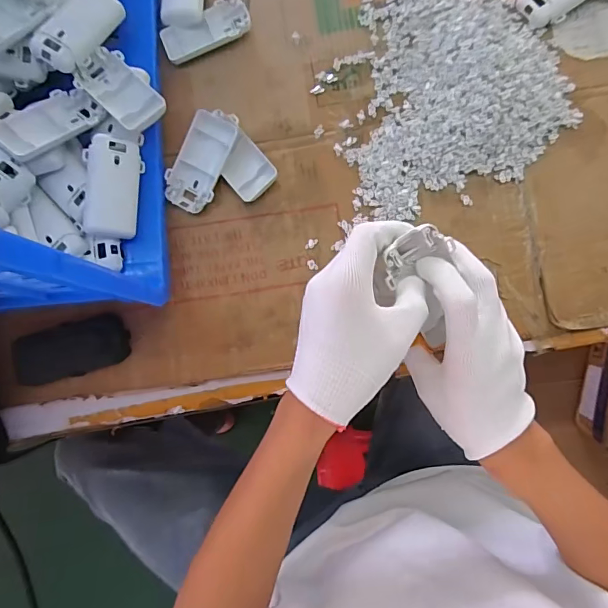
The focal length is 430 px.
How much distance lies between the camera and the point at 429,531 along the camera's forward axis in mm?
389

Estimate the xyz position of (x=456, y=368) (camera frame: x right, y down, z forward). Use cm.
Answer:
(10.3, 4.3, 29.0)

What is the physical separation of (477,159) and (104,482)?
591 millimetres

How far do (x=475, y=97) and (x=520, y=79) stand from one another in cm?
4.9

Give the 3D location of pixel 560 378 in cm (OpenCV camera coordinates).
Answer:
(46.3, 13.4, 77.5)

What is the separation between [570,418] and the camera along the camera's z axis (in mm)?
767

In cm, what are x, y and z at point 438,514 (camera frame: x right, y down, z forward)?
(13.5, 21.0, 43.4)

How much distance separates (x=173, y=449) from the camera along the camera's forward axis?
65.2 centimetres

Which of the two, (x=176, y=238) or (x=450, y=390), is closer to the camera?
(x=450, y=390)

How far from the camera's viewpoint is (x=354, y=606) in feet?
1.085

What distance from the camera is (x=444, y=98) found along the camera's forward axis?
41.2 centimetres

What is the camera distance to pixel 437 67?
1.375ft

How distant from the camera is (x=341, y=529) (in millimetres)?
470

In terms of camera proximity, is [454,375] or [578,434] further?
[578,434]

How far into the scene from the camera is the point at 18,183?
38.5 cm

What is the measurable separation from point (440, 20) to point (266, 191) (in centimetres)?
24.3

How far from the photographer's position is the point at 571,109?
411mm

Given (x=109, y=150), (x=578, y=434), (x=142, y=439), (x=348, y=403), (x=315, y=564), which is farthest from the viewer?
(x=578, y=434)

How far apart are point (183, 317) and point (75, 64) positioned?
25.7 cm

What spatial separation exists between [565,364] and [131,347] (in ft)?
2.388

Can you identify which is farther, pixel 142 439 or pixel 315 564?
pixel 142 439

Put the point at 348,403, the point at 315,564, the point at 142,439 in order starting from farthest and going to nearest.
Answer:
the point at 142,439, the point at 315,564, the point at 348,403

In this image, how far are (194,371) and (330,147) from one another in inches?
10.41
